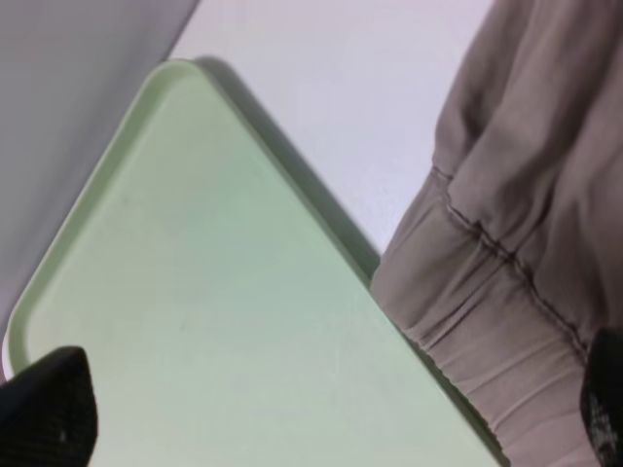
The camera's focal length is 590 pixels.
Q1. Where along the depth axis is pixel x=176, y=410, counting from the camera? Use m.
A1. Close to 0.321 m.

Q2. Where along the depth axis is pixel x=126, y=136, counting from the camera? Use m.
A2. Close to 0.343 m.

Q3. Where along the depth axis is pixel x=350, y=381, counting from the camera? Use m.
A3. Close to 0.255 m.

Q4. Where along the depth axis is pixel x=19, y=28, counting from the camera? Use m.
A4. Close to 0.279 m.

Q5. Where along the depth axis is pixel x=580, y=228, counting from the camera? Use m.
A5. Close to 0.177 m.

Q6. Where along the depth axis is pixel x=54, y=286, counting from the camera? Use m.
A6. Close to 0.398 m.

